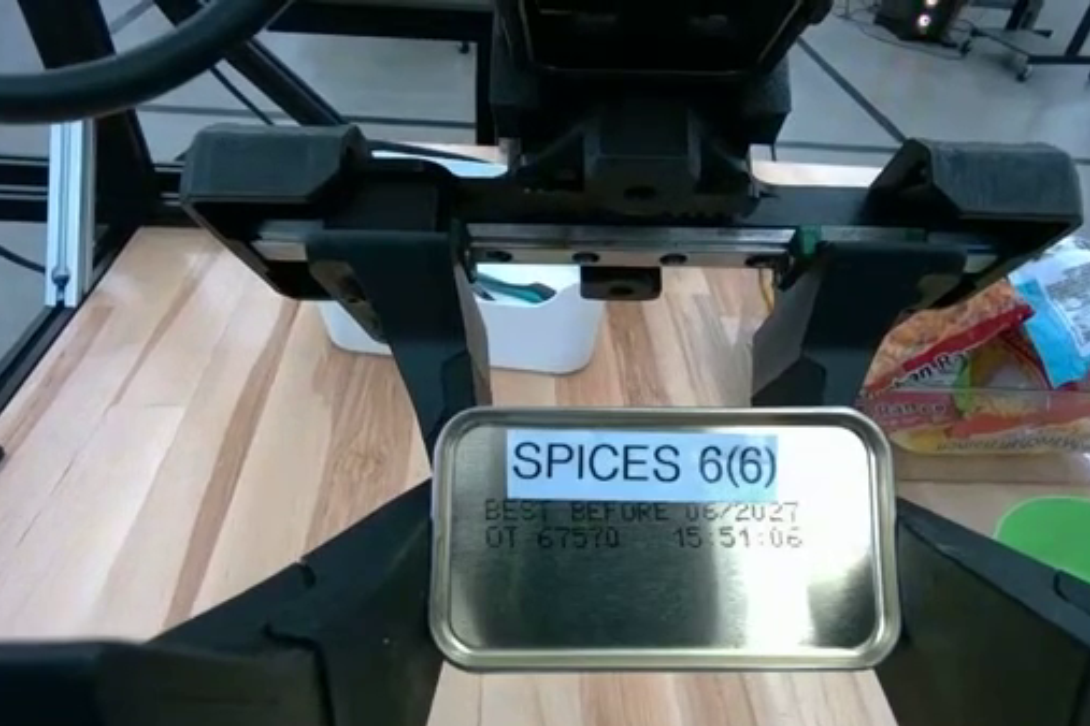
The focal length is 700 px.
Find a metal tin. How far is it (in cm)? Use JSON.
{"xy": [667, 544], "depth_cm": 8.8}
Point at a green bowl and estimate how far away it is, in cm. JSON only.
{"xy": [1073, 533], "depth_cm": 36.5}
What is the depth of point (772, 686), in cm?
32.2
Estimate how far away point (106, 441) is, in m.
0.39
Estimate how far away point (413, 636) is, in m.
0.08
